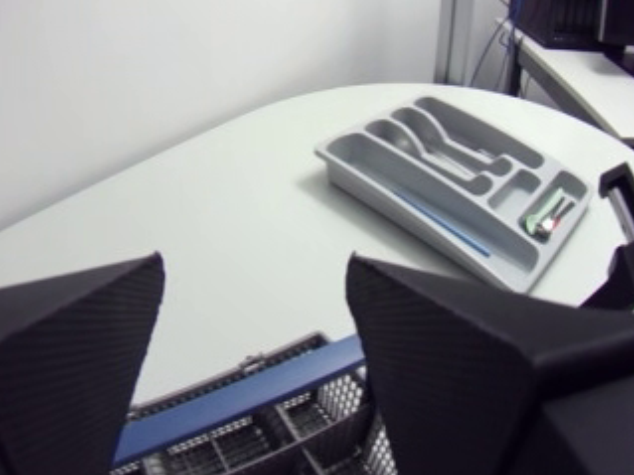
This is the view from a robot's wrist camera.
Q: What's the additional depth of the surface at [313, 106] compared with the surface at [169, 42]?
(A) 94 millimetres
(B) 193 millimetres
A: B
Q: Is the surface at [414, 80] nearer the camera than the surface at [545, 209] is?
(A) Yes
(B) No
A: B
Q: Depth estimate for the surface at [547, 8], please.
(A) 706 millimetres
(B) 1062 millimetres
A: B
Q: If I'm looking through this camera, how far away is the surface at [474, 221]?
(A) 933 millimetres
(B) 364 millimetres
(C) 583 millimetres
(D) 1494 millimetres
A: C
